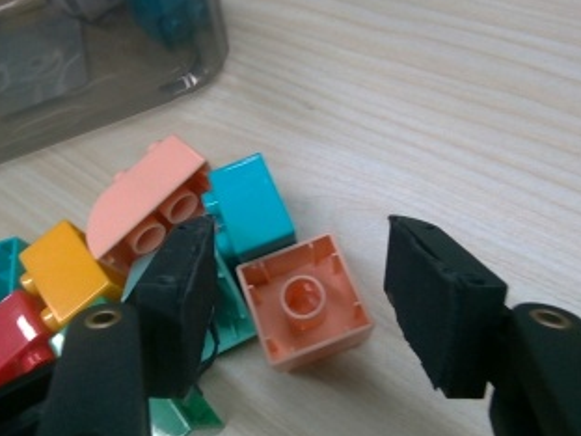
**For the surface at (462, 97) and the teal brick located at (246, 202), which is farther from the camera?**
The surface at (462, 97), it's more distant.

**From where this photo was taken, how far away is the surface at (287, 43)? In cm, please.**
Looks like 20.0 centimetres.

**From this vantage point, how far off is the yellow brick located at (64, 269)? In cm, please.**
It's about 12.1 centimetres away.

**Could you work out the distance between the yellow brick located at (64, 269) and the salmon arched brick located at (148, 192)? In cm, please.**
~3.5 centimetres

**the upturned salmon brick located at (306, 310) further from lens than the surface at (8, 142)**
No

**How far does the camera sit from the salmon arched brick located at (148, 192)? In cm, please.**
13.1 centimetres from the camera.

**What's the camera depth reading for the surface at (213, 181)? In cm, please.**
13.0 centimetres from the camera.

